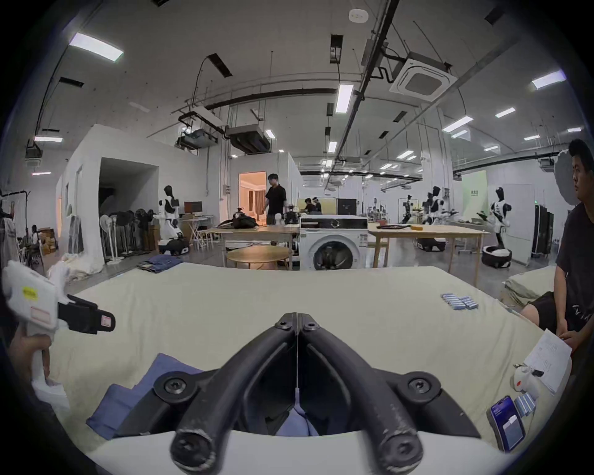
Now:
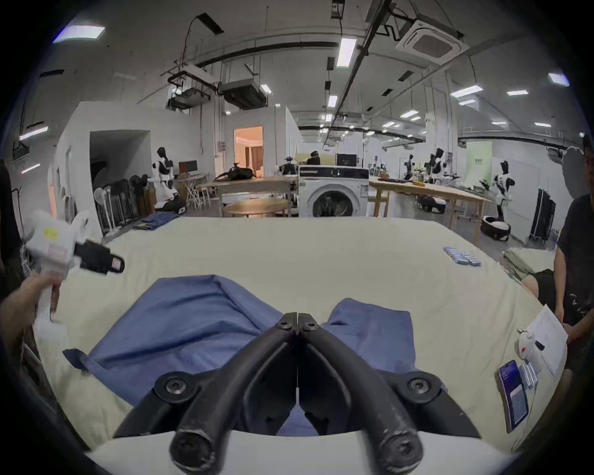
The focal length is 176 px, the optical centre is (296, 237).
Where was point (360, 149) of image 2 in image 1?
[360, 192]
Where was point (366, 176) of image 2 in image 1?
[365, 225]
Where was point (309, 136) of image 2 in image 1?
[311, 181]
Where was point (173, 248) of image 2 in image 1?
[177, 296]
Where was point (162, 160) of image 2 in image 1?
[169, 198]
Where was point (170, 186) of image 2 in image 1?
[174, 225]
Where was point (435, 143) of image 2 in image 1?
[431, 181]
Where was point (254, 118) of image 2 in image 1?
[258, 163]
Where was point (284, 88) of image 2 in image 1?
[287, 134]
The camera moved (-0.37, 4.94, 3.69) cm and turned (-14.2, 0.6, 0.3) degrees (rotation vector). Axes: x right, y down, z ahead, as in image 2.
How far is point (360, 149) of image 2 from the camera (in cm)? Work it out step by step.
In image 1: (360, 192)
Lens distortion: too large to triangulate
Depth by eye ≈ 703.6 cm
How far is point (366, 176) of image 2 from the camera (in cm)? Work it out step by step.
In image 1: (365, 225)
Lens distortion: small
Corrected for the turn = (365, 225) rotated by (14.2, -0.6, -0.3) degrees = (366, 179)
Disparity in y = 179 - 176 = 3 px, too small to triangulate
Depth by eye ≈ 131.4 cm
